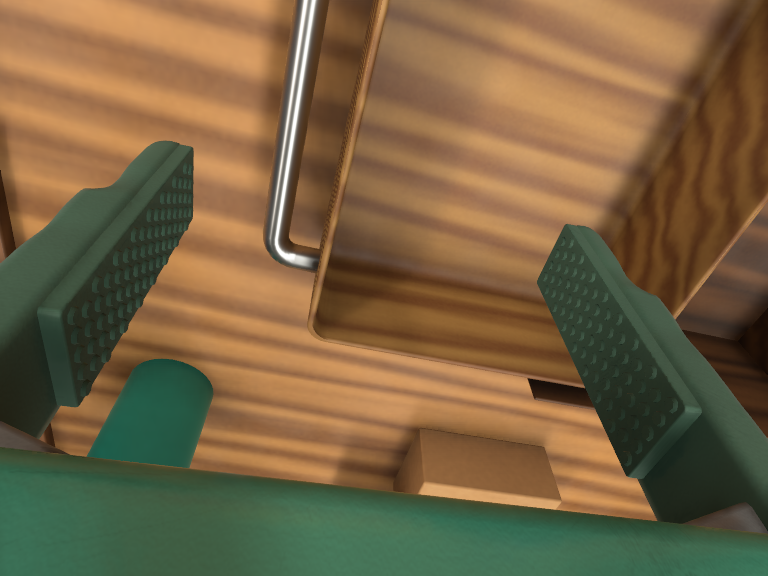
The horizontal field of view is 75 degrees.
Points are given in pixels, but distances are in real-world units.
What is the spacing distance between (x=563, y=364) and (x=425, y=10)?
0.18 meters

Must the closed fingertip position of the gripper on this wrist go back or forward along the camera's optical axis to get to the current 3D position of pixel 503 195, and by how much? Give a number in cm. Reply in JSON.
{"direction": "forward", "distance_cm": 12.5}

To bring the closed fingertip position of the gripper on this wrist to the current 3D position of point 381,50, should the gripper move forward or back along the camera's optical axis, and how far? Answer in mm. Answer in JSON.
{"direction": "forward", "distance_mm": 81}

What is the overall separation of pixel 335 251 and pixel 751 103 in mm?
205

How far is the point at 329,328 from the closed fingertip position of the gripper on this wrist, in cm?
10.5

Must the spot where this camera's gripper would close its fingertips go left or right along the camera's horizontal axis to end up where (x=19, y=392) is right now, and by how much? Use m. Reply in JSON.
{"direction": "left", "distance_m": 0.053}

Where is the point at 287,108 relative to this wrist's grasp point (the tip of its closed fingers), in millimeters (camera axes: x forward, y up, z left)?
(49, 50, 37)

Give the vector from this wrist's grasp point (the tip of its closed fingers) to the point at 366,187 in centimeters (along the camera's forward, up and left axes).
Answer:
(12.1, 3.4, 0.9)

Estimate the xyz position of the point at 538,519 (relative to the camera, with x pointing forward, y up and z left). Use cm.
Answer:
(5.0, -2.3, -1.6)

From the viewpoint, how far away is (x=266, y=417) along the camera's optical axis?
1.281ft

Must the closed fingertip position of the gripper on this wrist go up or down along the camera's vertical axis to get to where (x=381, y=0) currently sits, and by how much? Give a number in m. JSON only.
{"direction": "up", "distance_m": 0.068}

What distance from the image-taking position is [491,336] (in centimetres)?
26.8

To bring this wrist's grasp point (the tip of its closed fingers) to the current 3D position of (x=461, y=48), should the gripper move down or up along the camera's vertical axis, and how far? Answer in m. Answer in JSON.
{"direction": "up", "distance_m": 0.089}

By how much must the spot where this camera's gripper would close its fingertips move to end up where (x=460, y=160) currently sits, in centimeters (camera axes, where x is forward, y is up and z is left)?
(11.3, 4.6, -4.0)

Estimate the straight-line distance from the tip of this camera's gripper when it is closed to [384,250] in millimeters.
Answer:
144

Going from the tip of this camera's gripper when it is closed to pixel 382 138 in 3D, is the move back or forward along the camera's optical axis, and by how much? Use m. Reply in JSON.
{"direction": "forward", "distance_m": 0.105}

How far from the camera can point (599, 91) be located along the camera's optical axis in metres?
0.24

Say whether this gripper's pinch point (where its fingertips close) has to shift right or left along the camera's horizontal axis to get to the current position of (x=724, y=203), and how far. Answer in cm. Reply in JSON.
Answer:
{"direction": "right", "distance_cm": 14.5}

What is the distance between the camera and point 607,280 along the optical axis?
12.3cm
